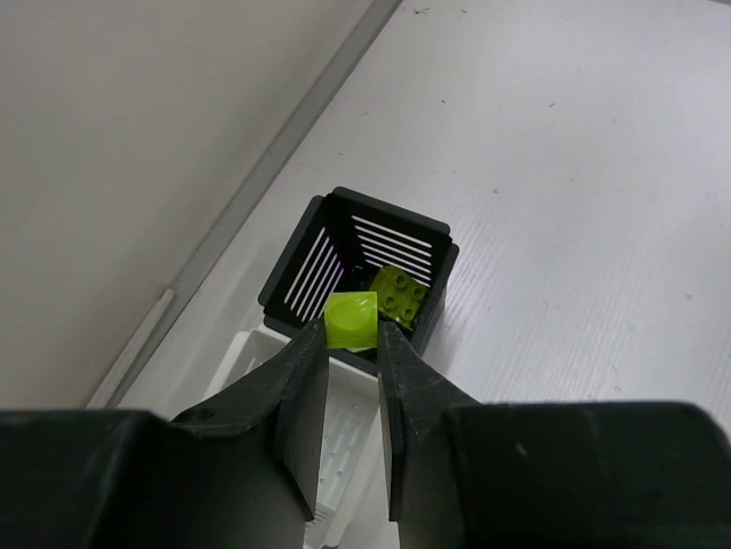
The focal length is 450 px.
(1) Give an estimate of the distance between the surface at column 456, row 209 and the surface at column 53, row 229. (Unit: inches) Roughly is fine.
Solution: It comes to 11 inches.
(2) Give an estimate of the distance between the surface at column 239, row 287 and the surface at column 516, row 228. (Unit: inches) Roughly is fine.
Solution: It comes to 9 inches.
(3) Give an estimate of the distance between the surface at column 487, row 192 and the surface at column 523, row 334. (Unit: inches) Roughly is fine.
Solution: It comes to 5 inches.
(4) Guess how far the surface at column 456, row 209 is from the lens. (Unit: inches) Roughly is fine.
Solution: The camera is 14 inches from the surface at column 456, row 209.
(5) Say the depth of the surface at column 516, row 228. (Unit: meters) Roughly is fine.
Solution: Its depth is about 0.34 meters.
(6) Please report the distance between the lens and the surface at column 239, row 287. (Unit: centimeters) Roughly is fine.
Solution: The surface at column 239, row 287 sits about 35 centimeters away.
